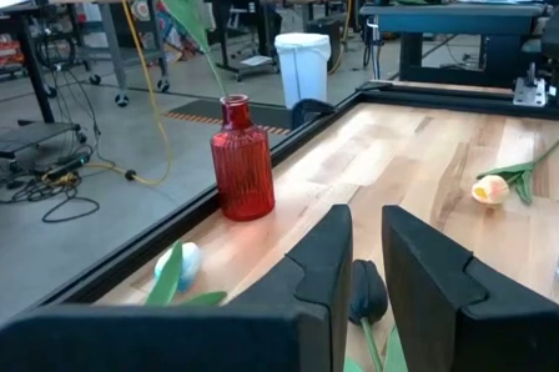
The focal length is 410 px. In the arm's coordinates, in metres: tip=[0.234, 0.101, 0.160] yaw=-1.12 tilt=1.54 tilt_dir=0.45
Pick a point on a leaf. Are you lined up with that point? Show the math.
Leaf: at (165, 288)
Where the gripper would land if lowered vertically: below the picture
Error right in the picture ≈ -0.143 m
Error up in the picture ≈ 0.148 m
Picture right, in the arm's axes = (cos(yaw), sin(yaw)) = (cos(-1.12), sin(-1.12)) = (0.436, -0.900)
Picture up, in the arm's axes = (-sin(yaw), cos(yaw)) = (0.900, 0.436)
Move = error right · picture right + error up · picture up = -0.143 · (0.436, -0.900) + 0.148 · (0.900, 0.436) = (0.071, 0.193) m
Target = tip + move = (0.234, 0.101) + (0.071, 0.193) = (0.305, 0.294) m
Distance to move = √(0.071² + 0.193²) = 0.206 m
Lined up (within 0.02 m)? 0.206 ≥ 0.02, so no
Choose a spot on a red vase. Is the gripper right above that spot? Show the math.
Red vase: at (240, 142)
Where the gripper would land if lowered vertically: below the picture
Error right in the picture ≈ -0.106 m
Error up in the picture ≈ 0.280 m
Picture right, in the arm's axes = (cos(yaw), sin(yaw)) = (cos(-1.12), sin(-1.12)) = (0.436, -0.900)
Picture up, in the arm's axes = (-sin(yaw), cos(yaw)) = (0.900, 0.436)
Move = error right · picture right + error up · picture up = -0.106 · (0.436, -0.900) + 0.280 · (0.900, 0.436) = (0.206, 0.217) m
Target = tip + move = (0.234, 0.101) + (0.206, 0.217) = (0.440, 0.318) m
Distance to move = √(0.206² + 0.217²) = 0.299 m
Lined up (within 0.02 m)? 0.299 ≥ 0.02, so no
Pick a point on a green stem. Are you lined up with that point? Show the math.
Green stem: at (364, 321)
Where the gripper would land if lowered vertically: below the picture
Error right in the picture ≈ 0.006 m
Error up in the picture ≈ 0.126 m
Picture right, in the arm's axes = (cos(yaw), sin(yaw)) = (cos(-1.12), sin(-1.12)) = (0.436, -0.900)
Picture up, in the arm's axes = (-sin(yaw), cos(yaw)) = (0.900, 0.436)
Move = error right · picture right + error up · picture up = 0.006 · (0.436, -0.900) + 0.126 · (0.900, 0.436) = (0.116, 0.050) m
Target = tip + move = (0.234, 0.101) + (0.116, 0.050) = (0.350, 0.151) m
Distance to move = √(0.116² + 0.050²) = 0.126 m
Lined up (within 0.02 m)? 0.126 ≥ 0.02, so no
